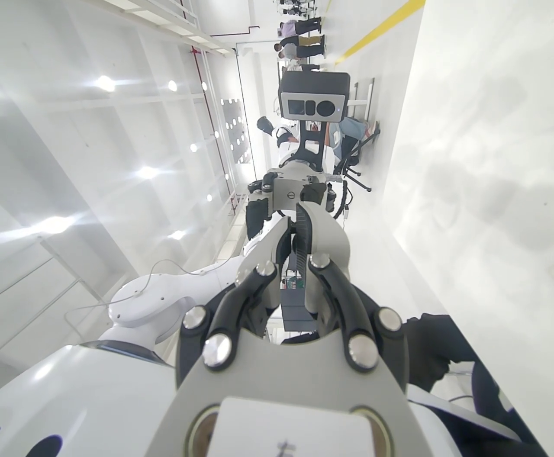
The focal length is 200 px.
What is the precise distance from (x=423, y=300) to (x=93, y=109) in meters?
5.777

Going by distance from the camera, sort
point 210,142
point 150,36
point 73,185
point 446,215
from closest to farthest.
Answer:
point 446,215, point 73,185, point 150,36, point 210,142

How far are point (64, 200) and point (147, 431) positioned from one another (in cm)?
491.8

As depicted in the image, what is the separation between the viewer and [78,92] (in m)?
3.422

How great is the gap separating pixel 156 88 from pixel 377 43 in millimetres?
5117

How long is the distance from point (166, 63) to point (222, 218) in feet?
14.585

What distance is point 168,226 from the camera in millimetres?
4985

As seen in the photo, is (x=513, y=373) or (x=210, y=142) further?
(x=210, y=142)

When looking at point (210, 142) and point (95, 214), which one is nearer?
point (95, 214)

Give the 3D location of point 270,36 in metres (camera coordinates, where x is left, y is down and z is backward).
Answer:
(0.661, -5.115, -5.549)

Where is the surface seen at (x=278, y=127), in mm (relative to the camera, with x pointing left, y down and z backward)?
(229, -1276, -2828)

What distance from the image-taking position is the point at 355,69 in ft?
9.602

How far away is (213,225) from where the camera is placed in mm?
6339

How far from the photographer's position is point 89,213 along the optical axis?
3663 millimetres

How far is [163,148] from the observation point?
481.6cm

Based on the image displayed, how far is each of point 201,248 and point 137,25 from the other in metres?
5.497

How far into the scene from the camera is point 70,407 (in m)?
0.221

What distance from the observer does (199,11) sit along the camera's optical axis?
18.250 feet

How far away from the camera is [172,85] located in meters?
5.061

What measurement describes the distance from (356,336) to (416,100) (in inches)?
17.59

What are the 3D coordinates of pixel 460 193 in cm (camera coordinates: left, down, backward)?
(-22.4, -2.7, -25.9)

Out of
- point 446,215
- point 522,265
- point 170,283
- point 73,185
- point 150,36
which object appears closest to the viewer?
point 522,265

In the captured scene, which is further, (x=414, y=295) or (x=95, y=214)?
(x=95, y=214)
